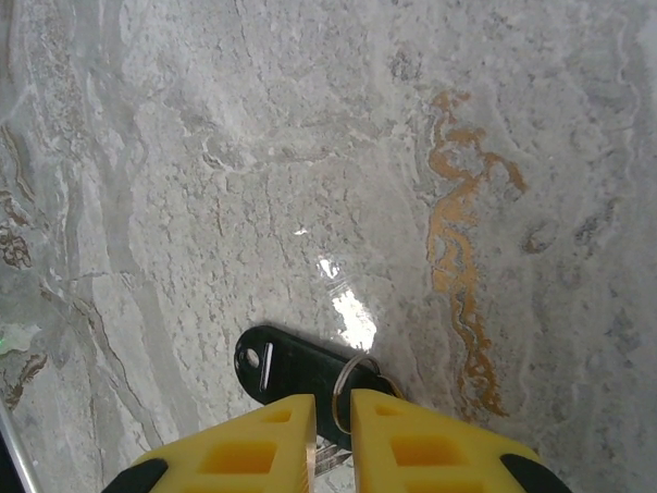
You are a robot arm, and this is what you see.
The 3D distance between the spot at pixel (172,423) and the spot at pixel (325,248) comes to 0.08 metres.
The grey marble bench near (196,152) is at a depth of 0.13 metres.
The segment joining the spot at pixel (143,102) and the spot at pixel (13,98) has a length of 0.07 metres.
